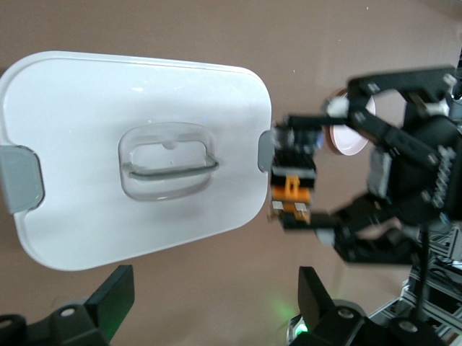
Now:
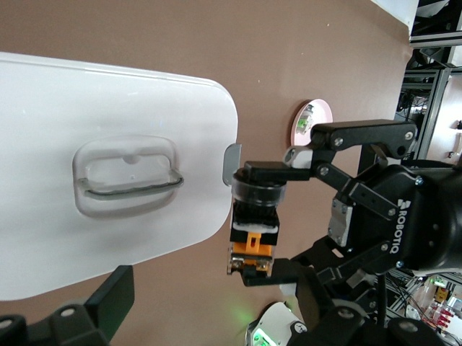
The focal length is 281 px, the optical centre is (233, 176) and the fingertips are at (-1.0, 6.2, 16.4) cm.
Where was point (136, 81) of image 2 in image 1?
[175, 71]
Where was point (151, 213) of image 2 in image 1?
[190, 196]
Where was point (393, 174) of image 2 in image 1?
[434, 122]
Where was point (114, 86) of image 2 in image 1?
[154, 76]
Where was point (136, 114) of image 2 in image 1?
[174, 103]
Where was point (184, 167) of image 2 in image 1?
[219, 153]
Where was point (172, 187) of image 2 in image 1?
[208, 171]
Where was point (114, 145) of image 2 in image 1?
[155, 131]
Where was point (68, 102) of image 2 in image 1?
[114, 92]
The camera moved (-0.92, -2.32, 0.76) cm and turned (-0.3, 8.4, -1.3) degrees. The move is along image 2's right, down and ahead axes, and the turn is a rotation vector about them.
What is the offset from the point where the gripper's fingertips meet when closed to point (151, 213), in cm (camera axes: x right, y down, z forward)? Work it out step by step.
Same point in image 1: (190, 196)
Lens distortion: small
Without the rotation = (190, 196) rotated by (0.3, -8.4, 1.3) degrees = (146, 194)
Parallax in y = 194 - 213 = -19 px
Pixels from centre = 194 - 176 = 18 px
Depth = (focal length * move down - pixels from centre * move ahead) / parallax = (281 * (-2.32) - 18 * 0.76) / (-19) = (-651.92 - 13.68) / (-19) = -665.6 / (-19) = 35.0 cm
Right of the camera = (x - centre x) * depth / focal length = (151 - 233) * 35.0 / 281 = -10.2 cm
Down from the camera = (y - centre y) * depth / focal length = (213 - 176) * 35.0 / 281 = 4.6 cm
From the fingertips = (right, down, depth) - fingertips = (-10.2, 4.6, 35.0) - (-1.0, 6.2, 16.4) = (-9.2, -1.6, 18.6) cm
Between the fingers? no
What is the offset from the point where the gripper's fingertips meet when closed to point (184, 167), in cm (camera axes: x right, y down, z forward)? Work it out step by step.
Same point in image 1: (219, 153)
Lens distortion: small
Without the rotation = (219, 153) rotated by (0.3, -8.4, 1.3) degrees = (178, 150)
Parallax in y = 150 - 167 = -17 px
Pixels from centre = 150 - 176 = -26 px
Depth = (focal length * move down - pixels from centre * move ahead) / parallax = (281 * (-2.32) - (-26) * 0.76) / (-17) = (-651.92 - (-19.76)) / (-17) = -632.16 / (-17) = 37.2 cm
Right of the camera = (x - centre x) * depth / focal length = (184 - 233) * 37.2 / 281 = -6.5 cm
Down from the camera = (y - centre y) * depth / focal length = (167 - 176) * 37.2 / 281 = -1.2 cm
From the fingertips = (right, down, depth) - fingertips = (-6.5, -1.2, 37.2) - (-1.0, 6.2, 16.4) = (-5.5, -7.4, 20.8) cm
Between the fingers? no
